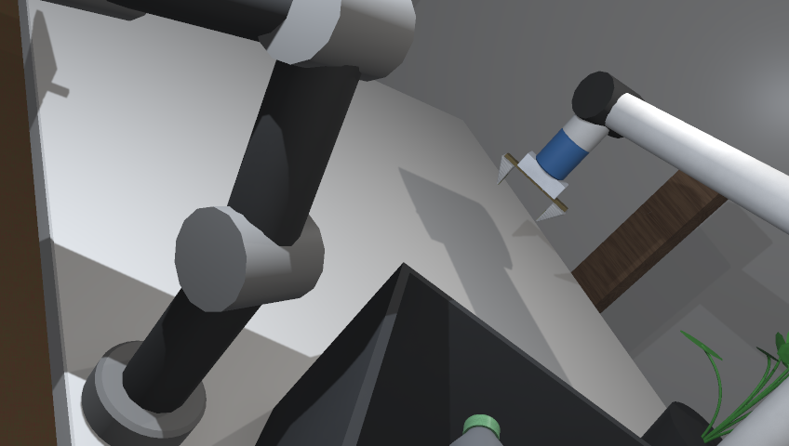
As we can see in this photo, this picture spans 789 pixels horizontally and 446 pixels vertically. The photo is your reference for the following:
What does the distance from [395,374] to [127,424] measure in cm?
23.3

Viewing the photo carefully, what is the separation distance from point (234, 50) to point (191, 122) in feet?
1.038

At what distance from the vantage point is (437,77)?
3.177 metres

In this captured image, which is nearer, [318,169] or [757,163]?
[318,169]

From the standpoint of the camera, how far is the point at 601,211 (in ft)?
9.386

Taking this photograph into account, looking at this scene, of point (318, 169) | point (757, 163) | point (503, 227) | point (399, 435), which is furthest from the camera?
point (503, 227)

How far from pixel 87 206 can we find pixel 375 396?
0.367 meters

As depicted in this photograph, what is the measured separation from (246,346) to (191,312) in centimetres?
23.2

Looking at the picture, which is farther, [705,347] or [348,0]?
[705,347]

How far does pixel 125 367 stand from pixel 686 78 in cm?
253.1

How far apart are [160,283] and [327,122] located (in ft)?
1.160

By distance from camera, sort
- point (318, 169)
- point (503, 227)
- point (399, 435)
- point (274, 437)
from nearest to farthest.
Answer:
point (318, 169)
point (274, 437)
point (399, 435)
point (503, 227)

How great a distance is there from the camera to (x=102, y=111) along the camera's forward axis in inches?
35.32

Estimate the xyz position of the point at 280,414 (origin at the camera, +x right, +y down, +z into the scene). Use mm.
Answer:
(-104, 175, 650)

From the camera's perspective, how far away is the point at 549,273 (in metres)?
1.437

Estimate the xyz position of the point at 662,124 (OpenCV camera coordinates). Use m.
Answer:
(0.362, -0.134, 0.960)

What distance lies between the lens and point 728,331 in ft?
8.734

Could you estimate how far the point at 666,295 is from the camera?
9.065 ft

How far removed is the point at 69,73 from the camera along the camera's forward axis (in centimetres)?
91.1

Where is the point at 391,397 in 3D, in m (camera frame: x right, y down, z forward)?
(-0.003, 0.164, 0.668)

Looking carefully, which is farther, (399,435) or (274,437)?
(399,435)

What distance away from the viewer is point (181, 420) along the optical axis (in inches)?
23.13

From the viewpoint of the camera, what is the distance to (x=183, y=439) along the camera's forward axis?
59.8 centimetres
